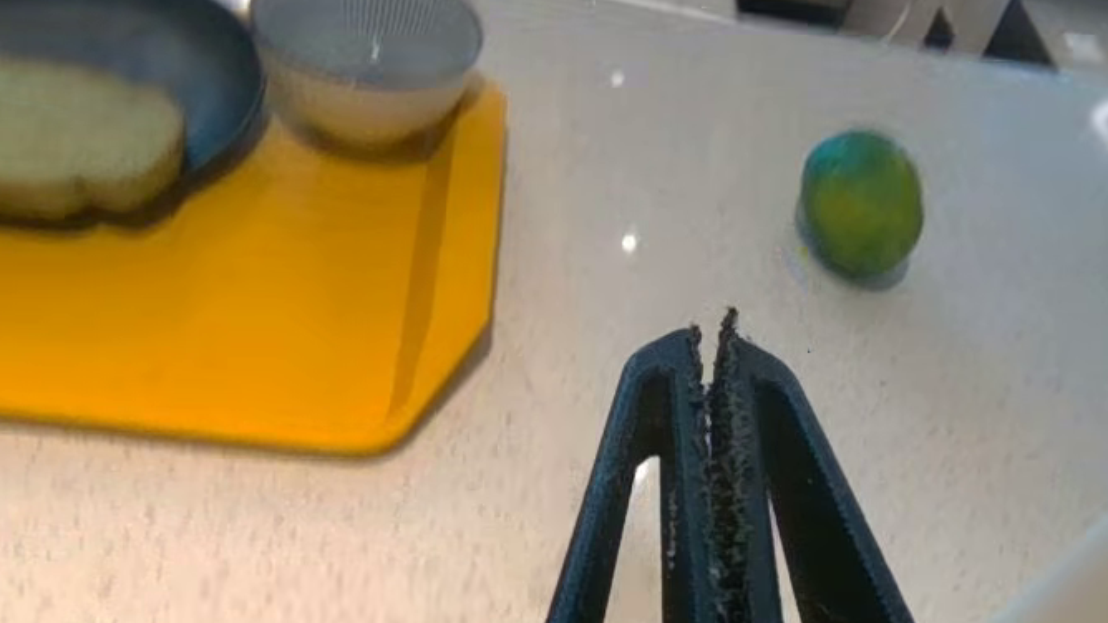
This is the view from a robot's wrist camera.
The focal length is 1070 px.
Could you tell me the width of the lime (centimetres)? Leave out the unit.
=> 6.1
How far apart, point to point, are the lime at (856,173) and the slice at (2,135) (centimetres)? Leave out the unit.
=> 40.6
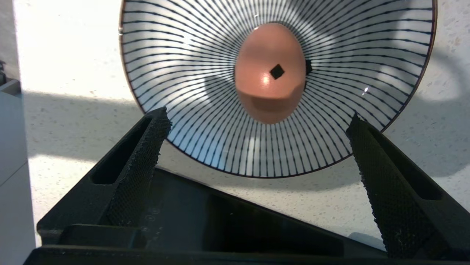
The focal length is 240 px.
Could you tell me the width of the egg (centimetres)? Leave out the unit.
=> 4.1
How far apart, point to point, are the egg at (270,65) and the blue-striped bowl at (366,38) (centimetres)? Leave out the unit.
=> 6.9
